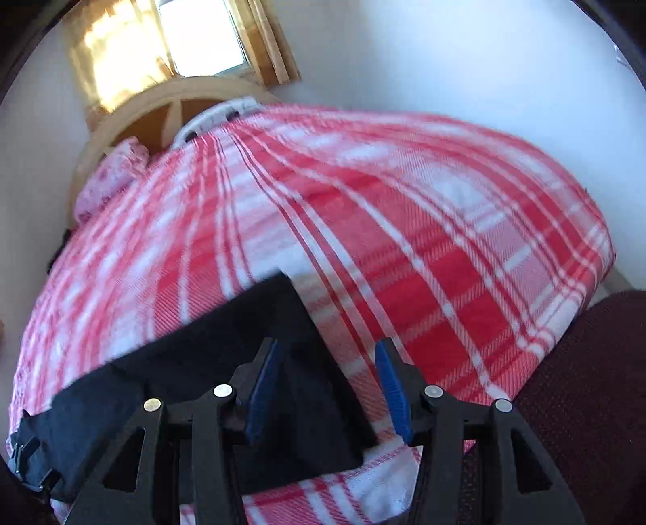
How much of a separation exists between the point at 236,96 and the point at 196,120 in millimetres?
429

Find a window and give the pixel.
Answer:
(201, 36)

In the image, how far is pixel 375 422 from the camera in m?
0.123

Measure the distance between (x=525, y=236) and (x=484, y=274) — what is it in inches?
2.78

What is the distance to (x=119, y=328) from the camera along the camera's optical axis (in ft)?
0.608

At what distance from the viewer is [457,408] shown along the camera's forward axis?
0.205ft

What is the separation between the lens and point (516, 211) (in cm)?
17.4

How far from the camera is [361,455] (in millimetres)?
110

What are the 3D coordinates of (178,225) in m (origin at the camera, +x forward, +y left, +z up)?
(0.344, 0.237, 0.085)

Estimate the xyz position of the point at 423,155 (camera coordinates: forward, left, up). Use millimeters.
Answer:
(254, -118, 147)

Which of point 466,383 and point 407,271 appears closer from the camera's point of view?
point 466,383

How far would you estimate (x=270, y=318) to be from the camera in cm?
15.5

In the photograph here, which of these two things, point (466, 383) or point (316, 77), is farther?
point (316, 77)

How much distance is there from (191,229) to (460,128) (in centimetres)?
46.6

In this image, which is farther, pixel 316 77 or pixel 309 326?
pixel 316 77

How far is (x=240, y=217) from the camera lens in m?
0.256

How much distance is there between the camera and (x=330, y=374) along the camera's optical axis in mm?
133

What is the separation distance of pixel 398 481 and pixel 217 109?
5.386ft
